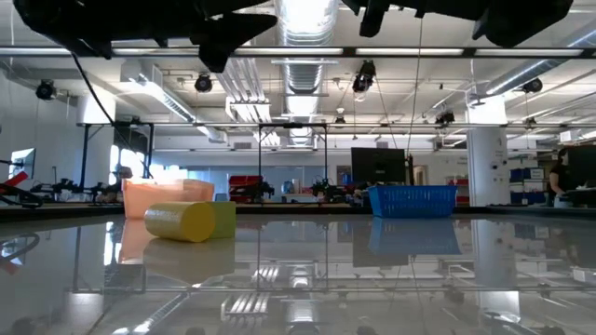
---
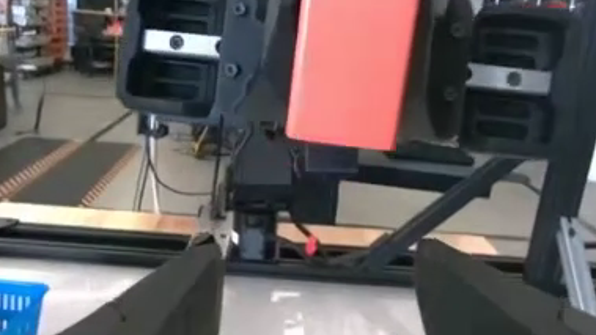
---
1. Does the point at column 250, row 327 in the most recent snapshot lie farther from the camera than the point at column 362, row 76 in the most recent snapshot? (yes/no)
yes
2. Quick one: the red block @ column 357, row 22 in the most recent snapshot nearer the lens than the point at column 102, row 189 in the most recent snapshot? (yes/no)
yes
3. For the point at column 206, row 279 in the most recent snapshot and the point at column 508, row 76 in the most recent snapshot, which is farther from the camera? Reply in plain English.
The point at column 508, row 76 in the most recent snapshot, by depth.
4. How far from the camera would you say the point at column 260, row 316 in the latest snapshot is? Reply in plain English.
It's 53.8 cm away.
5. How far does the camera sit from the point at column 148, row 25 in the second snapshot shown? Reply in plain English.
Roughly 21.0 cm from the viewpoint.
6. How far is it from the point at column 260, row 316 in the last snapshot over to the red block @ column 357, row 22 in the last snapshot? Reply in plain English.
That's roughly 44.7 cm.
